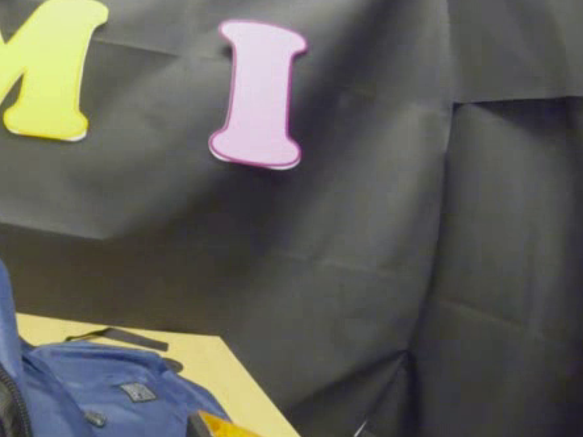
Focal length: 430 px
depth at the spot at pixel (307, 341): 84 cm.
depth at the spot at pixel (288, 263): 81 cm.
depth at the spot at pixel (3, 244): 60 cm.
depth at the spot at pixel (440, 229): 84 cm.
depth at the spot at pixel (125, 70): 68 cm.
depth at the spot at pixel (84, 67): 65 cm.
